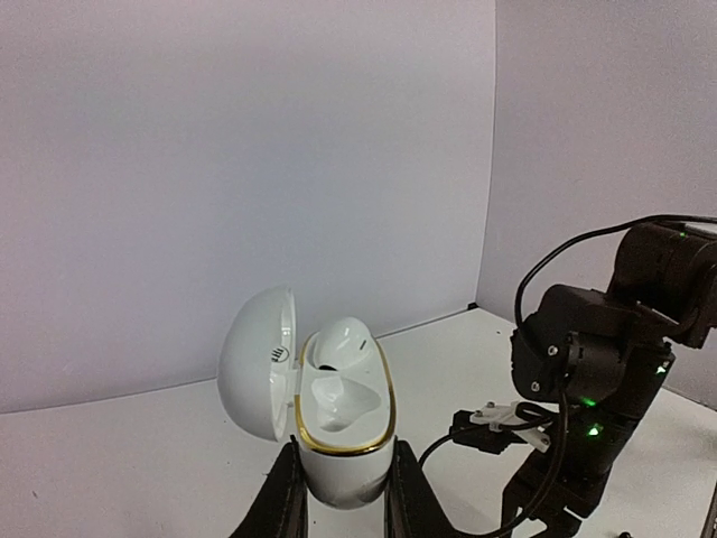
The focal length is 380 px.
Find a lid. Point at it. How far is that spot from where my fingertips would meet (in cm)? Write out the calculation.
Where the fingertips would meet: at (346, 459), depth ≈ 9.3 cm
Lid: at (260, 344), depth ≈ 8.8 cm
Forward = object depth − fingertip depth = 8.8 − 9.3 = -0.5 cm
Right of the fingertips ≈ -2.0 cm
Down from the fingertips ≈ -3.3 cm
Straight-line distance = √(forward² + right² + down²) = √((-0.5)² + (-2.0)² + (-3.3)²) = 3.9 cm
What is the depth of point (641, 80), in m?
0.568
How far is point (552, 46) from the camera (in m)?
0.717
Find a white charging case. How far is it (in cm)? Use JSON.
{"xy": [337, 387], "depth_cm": 8.6}
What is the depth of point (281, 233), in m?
0.650
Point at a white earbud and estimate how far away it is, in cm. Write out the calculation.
Location: (344, 342)
Opposite edges: (313, 359), (369, 331)
Size in pixels = √((369 − 313)² + (359 − 331)²) = 63 px
Actual size ≈ 1.6 cm
Distance = focal length × actual size / size in pixels = 380 × 1.6 / 63 = 9.7 cm
